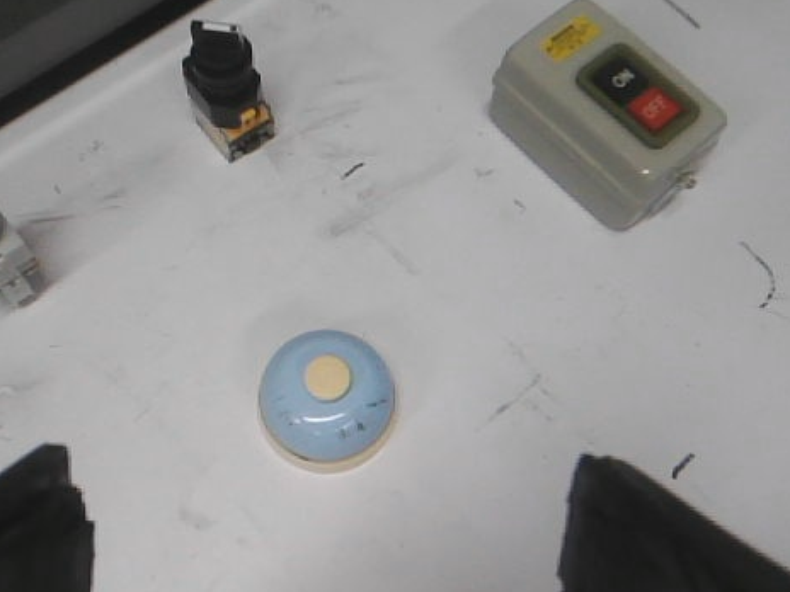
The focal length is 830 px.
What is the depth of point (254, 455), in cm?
37.3
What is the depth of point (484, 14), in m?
0.466
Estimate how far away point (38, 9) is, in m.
0.383
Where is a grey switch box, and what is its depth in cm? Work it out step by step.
Pixel: (617, 126)
Endpoints: (521, 38), (683, 186)
Apparent size = √((683 - 521)² + (186 - 38)²) = 219 px
Real size ≈ 10.4 cm
Depth = focal length · real size / apparent size = 830 · 10.4 / 219 = 39.4 cm
